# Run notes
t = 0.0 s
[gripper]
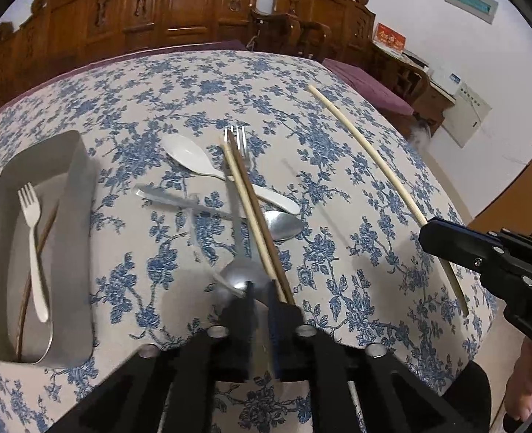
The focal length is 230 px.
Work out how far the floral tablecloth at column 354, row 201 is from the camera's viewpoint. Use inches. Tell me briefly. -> Approximately 9.4 in.
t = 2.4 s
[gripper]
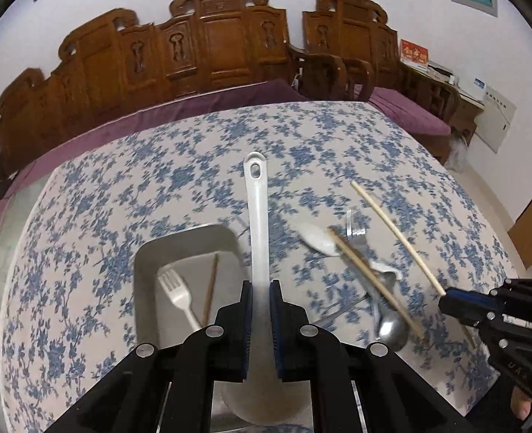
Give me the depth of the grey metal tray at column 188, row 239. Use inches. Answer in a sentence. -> Its depth is about 9.9 in.
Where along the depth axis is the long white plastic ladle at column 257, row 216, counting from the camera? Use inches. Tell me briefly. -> Looks like 5.4 in.
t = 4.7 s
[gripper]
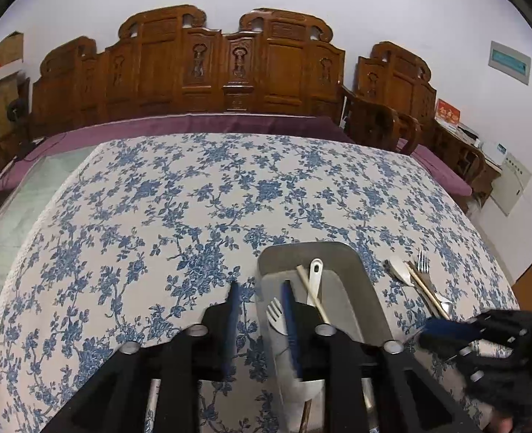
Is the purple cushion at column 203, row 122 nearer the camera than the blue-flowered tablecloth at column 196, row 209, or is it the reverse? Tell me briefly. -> The blue-flowered tablecloth, it seems.
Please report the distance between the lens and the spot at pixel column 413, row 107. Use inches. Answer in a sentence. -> The depth is 46.9 in.
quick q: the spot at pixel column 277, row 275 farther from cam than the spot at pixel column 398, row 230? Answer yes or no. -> No.
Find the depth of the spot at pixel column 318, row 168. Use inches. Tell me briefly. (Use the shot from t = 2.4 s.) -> Roughly 15.7 in.
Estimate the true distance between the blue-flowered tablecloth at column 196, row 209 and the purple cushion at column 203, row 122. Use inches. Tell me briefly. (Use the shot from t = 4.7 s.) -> ~29.8 in
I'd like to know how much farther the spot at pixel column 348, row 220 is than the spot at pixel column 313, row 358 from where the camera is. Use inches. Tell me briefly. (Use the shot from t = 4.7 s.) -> Approximately 12.4 in.
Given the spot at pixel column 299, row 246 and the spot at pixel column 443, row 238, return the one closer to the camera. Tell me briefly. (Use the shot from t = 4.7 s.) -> The spot at pixel column 299, row 246, I think.
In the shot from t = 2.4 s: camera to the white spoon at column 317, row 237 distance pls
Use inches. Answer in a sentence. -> It's roughly 11.3 in from the lens.
